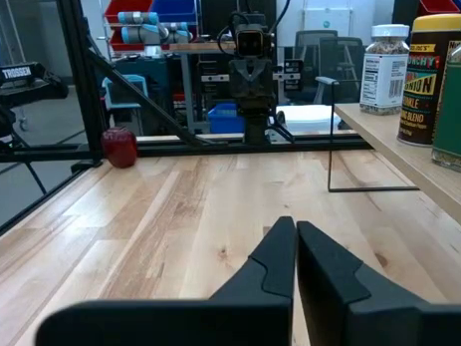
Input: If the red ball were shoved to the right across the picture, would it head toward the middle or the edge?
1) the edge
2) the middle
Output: 2) the middle
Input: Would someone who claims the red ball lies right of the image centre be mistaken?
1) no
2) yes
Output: 2) yes
